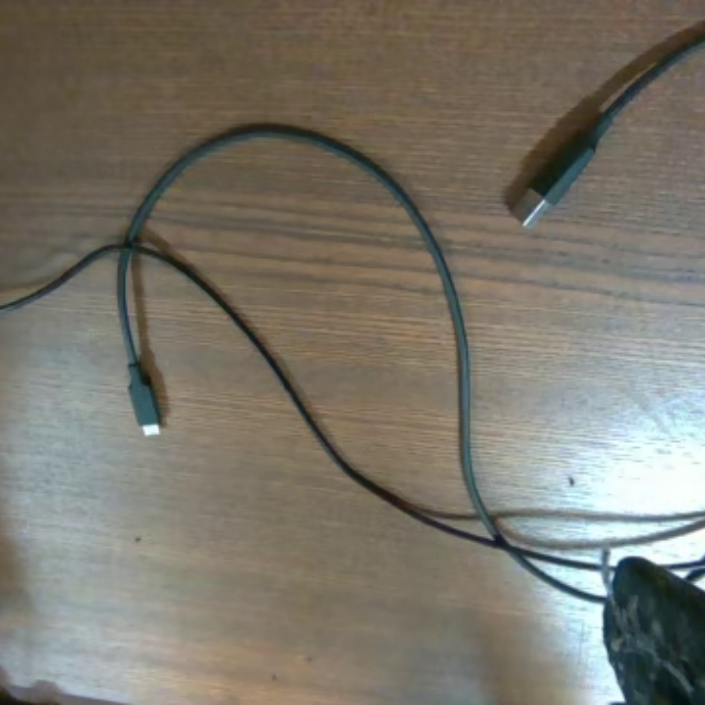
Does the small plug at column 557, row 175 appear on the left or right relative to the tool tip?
right
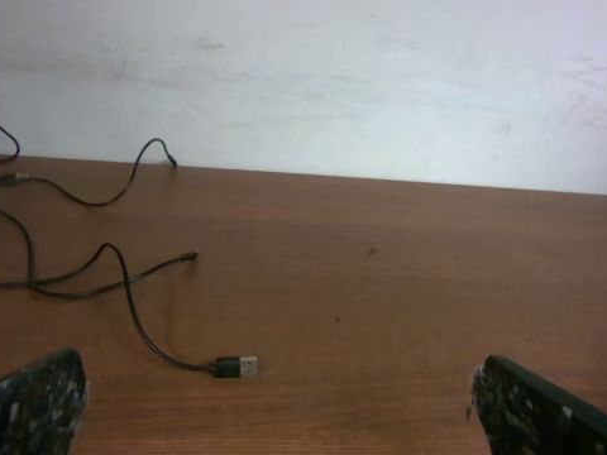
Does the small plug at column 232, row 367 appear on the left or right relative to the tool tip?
left
